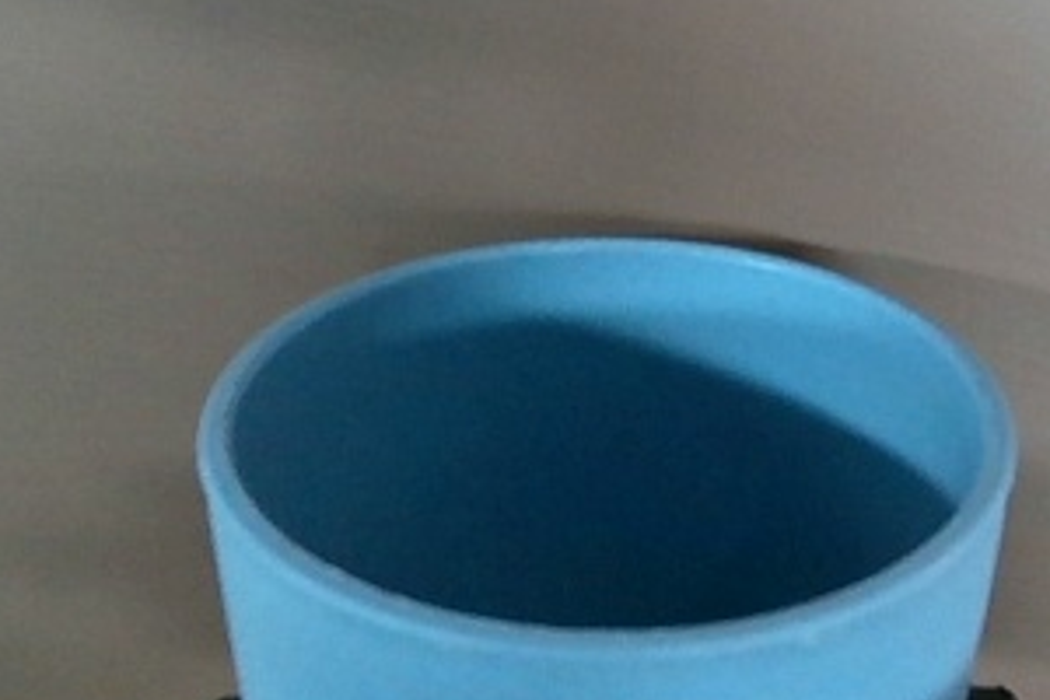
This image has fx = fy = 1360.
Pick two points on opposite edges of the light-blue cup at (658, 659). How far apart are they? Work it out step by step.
Actual span ~ 6.5 cm
Edge pixels: (236, 659), (971, 659)
Span in pixels = 971 - 236 = 735 px
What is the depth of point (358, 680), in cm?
10.7
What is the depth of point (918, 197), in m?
0.167
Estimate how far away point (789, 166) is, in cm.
16.8
